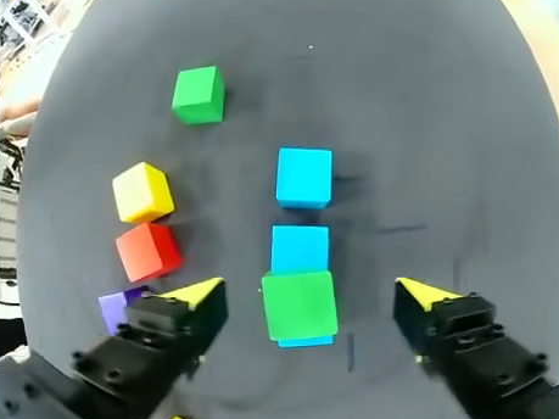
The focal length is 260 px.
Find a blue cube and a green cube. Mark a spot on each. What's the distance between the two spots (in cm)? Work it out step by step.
Blue cube: at (305, 169), depth ≈ 14.3 cm
Green cube: at (199, 93), depth ≈ 14.9 cm
Gap across the image ≈ 8.9 cm
Depth gap = 14.9 - 14.3 = 0.6 cm
Distance = sqrt(gap across the image^2 + depth gap^2) = sqrt(8.9^2 + 0.6^2) = 8.9 cm
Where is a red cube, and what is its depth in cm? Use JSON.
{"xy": [147, 249], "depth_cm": 12.6}
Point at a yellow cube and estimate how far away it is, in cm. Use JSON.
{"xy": [143, 194], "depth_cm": 13.2}
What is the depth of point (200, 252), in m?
0.157
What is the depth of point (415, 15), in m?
0.217
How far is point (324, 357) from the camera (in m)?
0.149
